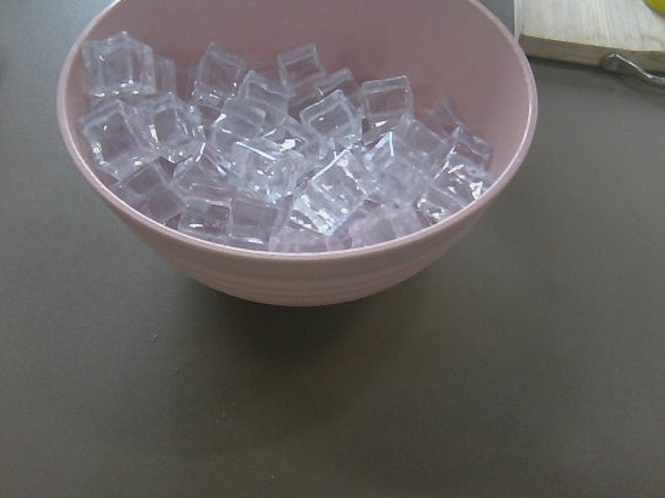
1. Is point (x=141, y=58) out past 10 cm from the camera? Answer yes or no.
yes
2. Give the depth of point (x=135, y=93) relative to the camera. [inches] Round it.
9
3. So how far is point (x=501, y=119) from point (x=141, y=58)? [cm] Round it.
16
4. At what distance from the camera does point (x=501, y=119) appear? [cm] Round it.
25
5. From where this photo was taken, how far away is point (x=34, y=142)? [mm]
345
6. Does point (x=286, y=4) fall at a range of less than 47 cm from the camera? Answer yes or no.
yes
